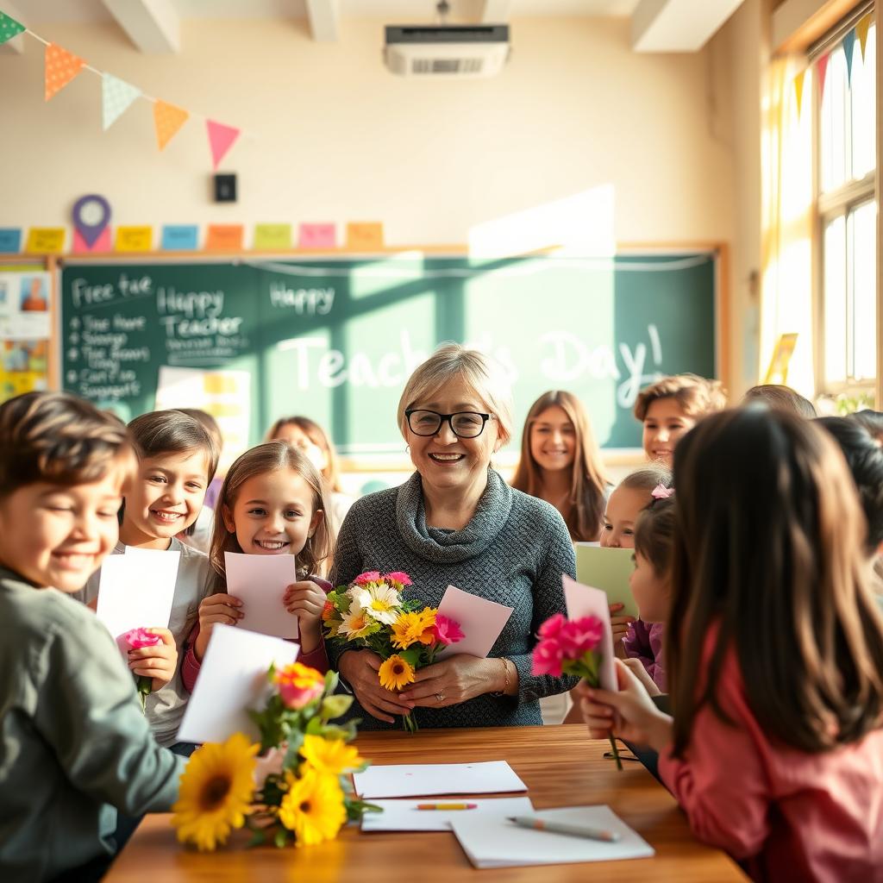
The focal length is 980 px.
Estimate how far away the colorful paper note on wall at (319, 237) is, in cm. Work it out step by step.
Endpoints: (297, 235), (336, 235)
Actual size ~ 19.0 cm
Size in pixels = 336 - 297 = 39 px
Distance from the camera = focal length * actual size / size in pixels = 980 * 19.0 / 39 = 477.4 cm
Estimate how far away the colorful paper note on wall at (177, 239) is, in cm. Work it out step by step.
Endpoints: (160, 237), (199, 237)
Actual size ~ 18.6 cm
Size in pixels = 199 - 160 = 39 px
Distance from the camera = focal length * actual size / size in pixels = 980 * 18.6 / 39 = 467.4 cm
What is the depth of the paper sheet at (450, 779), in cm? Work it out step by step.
Endpoints: (353, 783), (519, 777)
Actual size ~ 24.5 cm
Size in pixels = sqrt((519 - 353)**2 + (783 - 777)**2) = 166 px
Distance from the camera = focal length * actual size / size in pixels = 980 * 24.5 / 166 = 144.6 cm
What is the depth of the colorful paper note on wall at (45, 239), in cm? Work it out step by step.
Endpoints: (25, 241), (65, 241)
Actual size ~ 19.3 cm
Size in pixels = 65 - 25 = 40 px
Distance from the camera = focal length * actual size / size in pixels = 980 * 19.3 / 40 = 472.9 cm
